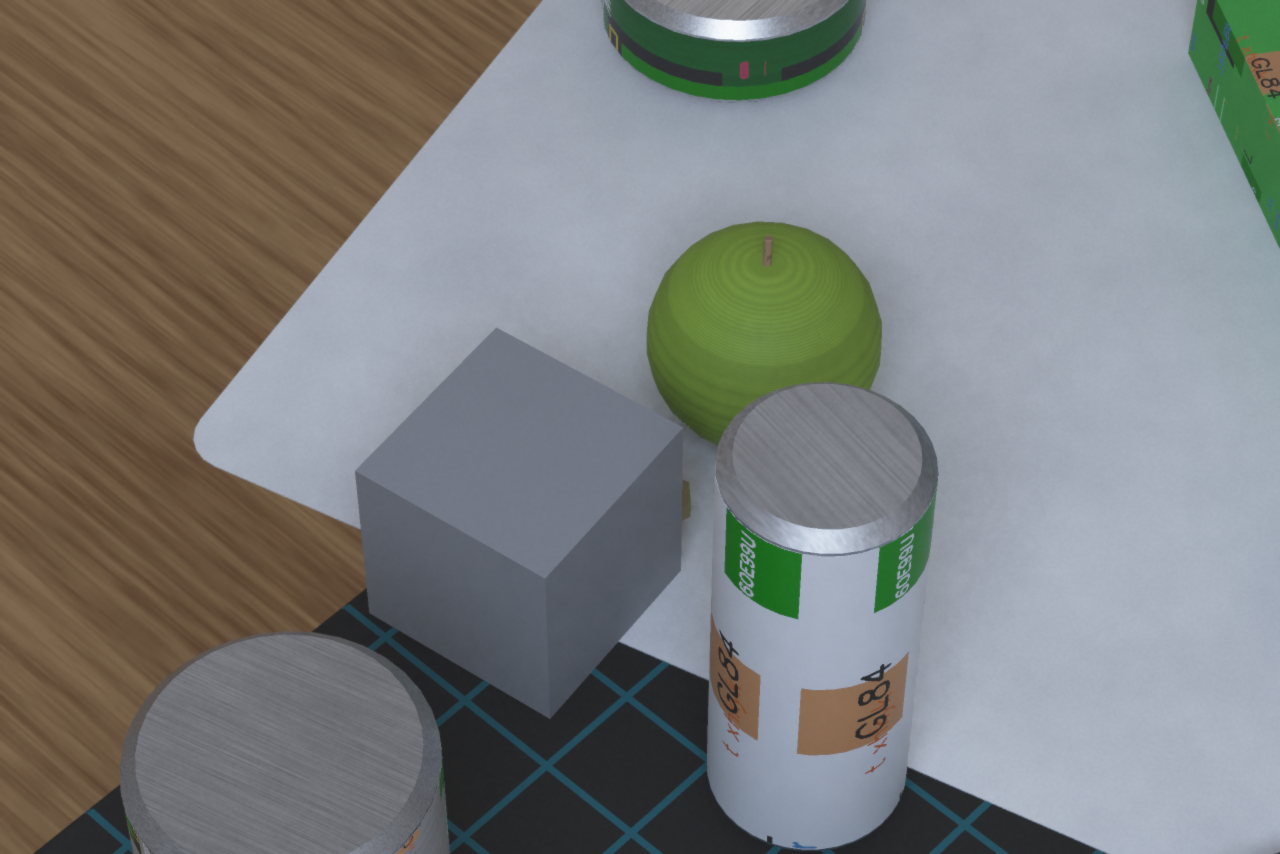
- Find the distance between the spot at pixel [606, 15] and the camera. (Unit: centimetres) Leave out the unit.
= 106.8
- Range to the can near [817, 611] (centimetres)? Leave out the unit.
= 79.4
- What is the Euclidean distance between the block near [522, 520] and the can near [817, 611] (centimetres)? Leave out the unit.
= 10.7
